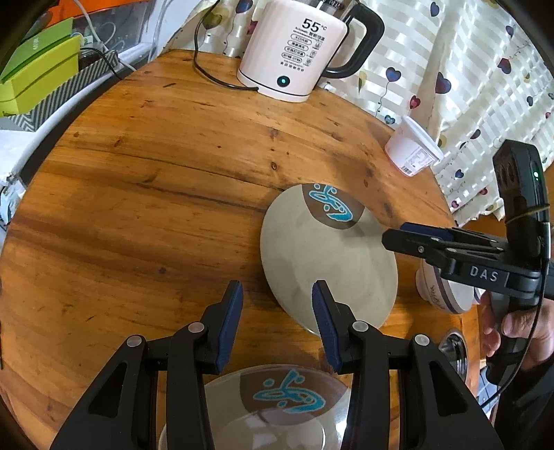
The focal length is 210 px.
<question>What's the range from the camera to the spot at pixel column 373, row 65, in m?</question>
<answer>0.380 metres</answer>
<question>camera to the spot at pixel column 312, row 198 distance pls
Measure in m.</question>
<answer>0.198 metres</answer>
<question>What's the camera depth reading for the spot at pixel column 319, row 190, in m?</question>
<answer>0.204 metres</answer>
<question>Find which of the spot at pixel column 276, row 276 and the spot at pixel column 305, row 169 lies farther from the camera.</question>
<answer>The spot at pixel column 305, row 169</answer>
<question>What's the camera depth reading for the spot at pixel column 136, row 97, in m?</question>
<answer>0.200 metres</answer>
<question>I'm checking: the spot at pixel column 293, row 225 further than 0.093 metres from the camera?</question>
<answer>Yes</answer>
<question>What is the true 3D distance from the spot at pixel column 136, row 97 to the spot at pixel column 319, row 190, in m?</question>
<answer>0.273 metres</answer>
